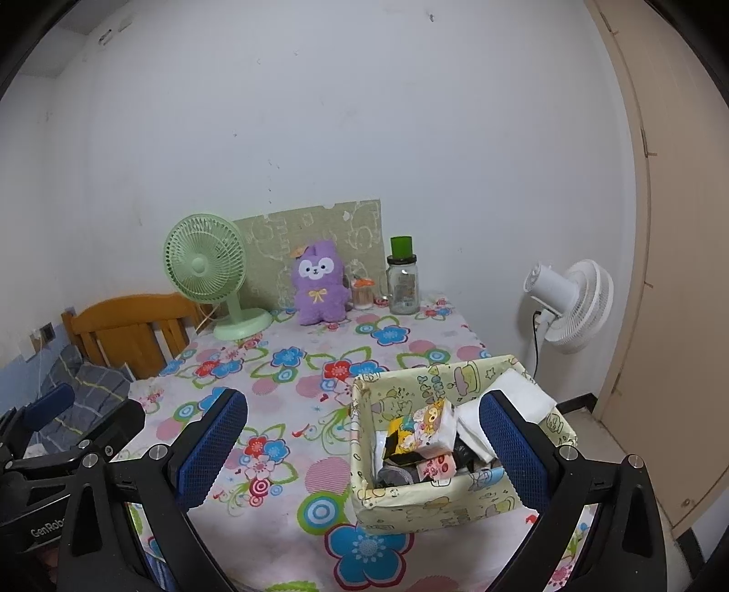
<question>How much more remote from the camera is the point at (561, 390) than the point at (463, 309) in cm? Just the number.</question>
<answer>19.2</answer>
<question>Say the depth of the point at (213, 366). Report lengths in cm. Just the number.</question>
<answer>54.0</answer>
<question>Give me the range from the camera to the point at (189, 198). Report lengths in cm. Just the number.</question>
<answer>68.3</answer>
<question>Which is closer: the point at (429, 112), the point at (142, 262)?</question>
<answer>point at (429, 112)</answer>
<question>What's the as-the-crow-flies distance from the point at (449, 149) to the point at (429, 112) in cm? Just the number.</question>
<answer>12.0</answer>
